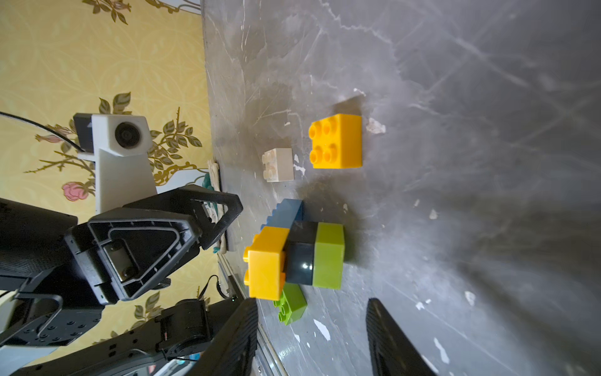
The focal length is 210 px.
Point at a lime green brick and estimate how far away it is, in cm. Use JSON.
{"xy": [328, 259], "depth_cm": 13.9}
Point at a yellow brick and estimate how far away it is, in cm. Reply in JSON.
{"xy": [335, 133], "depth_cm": 13.5}
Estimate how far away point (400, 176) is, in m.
0.121
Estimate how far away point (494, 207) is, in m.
0.086
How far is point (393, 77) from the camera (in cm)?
11.9
